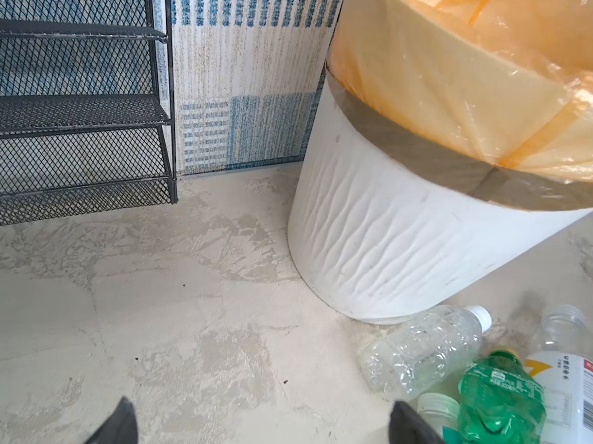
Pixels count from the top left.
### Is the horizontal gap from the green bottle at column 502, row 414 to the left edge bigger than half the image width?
Yes.

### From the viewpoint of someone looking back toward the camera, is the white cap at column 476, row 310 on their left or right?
Left.

